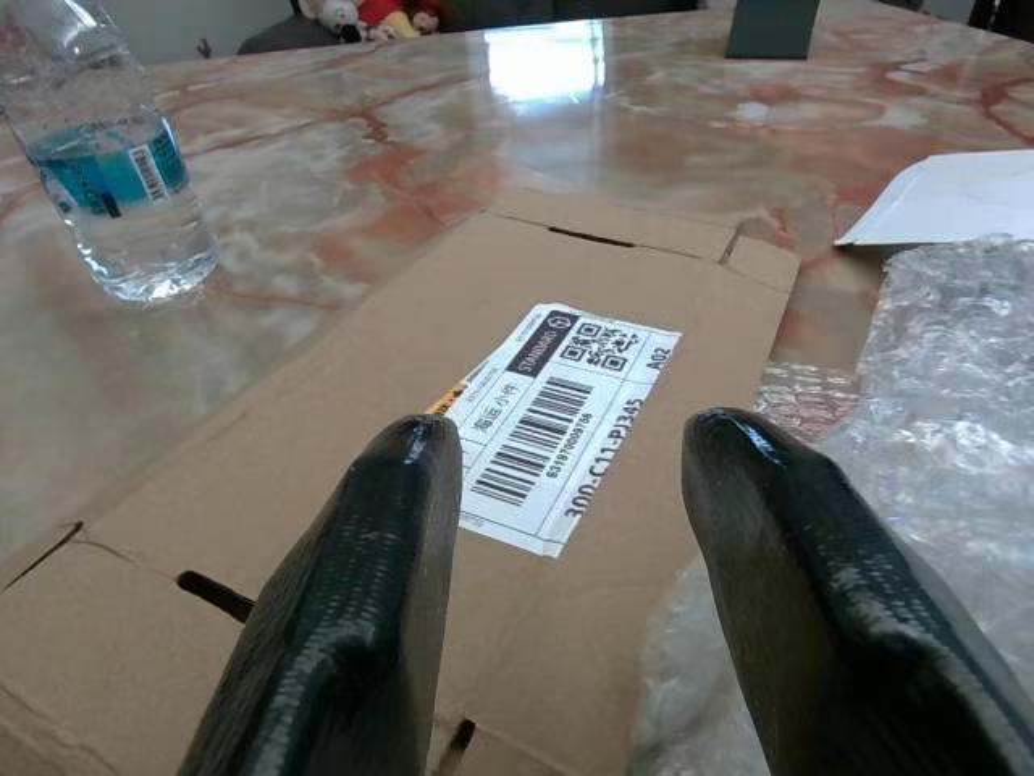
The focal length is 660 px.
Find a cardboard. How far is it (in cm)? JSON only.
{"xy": [113, 655], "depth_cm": 12.8}
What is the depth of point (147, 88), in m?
0.256
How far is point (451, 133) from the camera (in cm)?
44.2
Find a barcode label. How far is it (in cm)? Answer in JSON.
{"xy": [508, 480], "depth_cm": 16.5}
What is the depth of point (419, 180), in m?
0.374
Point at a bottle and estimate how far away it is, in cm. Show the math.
Position in the image: (76, 101)
Edge pixels: (40, 174), (158, 111)
Apparent size = sqrt((158 - 40)^2 + (174 - 111)^2) = 134 px
True size ≈ 4.9 cm
Distance = focal length * true size / apparent size = 660 * 4.9 / 134 = 24.1 cm
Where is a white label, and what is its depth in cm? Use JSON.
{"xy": [546, 408], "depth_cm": 18.7}
